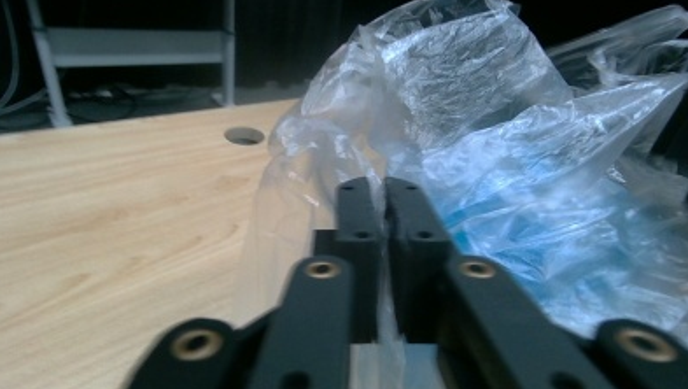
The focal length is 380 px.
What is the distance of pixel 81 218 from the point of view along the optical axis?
1.023 ft

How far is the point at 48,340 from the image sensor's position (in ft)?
0.74

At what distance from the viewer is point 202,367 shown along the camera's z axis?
0.05 metres

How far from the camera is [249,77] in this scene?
2.22m

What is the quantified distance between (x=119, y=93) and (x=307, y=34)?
1097 mm

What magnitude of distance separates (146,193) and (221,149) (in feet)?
0.36

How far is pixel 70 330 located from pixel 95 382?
0.04 m

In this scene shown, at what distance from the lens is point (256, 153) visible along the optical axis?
0.45 metres

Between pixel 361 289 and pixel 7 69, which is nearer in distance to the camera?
pixel 361 289

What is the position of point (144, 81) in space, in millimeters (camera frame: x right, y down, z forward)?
(-1029, -582, 1926)

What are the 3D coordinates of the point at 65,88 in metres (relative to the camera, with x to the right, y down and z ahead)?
(-1.301, -0.495, 1.736)

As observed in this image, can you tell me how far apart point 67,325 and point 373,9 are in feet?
4.74

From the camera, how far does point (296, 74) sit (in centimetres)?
240.2

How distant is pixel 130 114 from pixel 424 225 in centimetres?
197.5

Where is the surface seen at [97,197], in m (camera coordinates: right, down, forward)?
(-0.222, 0.002, 0.336)

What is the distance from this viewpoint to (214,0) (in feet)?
5.91

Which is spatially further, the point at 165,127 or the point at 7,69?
the point at 7,69

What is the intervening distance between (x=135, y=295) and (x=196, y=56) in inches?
68.68

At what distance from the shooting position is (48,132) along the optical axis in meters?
0.40

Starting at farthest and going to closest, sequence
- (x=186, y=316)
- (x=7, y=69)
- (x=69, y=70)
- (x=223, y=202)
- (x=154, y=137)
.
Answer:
(x=69, y=70)
(x=7, y=69)
(x=154, y=137)
(x=223, y=202)
(x=186, y=316)

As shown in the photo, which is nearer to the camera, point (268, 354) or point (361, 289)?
point (268, 354)

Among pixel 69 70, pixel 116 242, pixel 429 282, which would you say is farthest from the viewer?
pixel 69 70

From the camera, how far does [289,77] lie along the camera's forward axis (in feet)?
7.82
